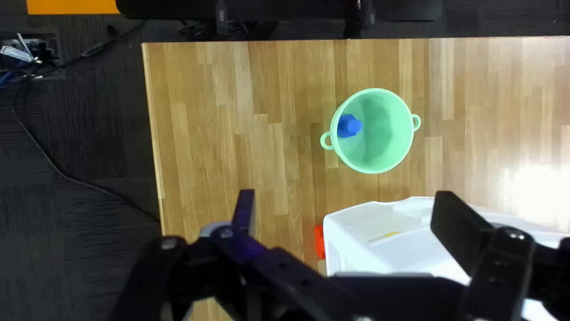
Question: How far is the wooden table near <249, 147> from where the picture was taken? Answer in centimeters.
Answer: 62.4

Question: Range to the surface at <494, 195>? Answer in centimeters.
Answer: 74.3

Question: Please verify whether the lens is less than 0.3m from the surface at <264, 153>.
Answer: Nope.

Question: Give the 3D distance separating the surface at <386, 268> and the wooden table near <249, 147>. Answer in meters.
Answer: 0.337

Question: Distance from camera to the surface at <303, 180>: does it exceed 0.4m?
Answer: Yep.

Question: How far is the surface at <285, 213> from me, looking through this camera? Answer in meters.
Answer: 0.658

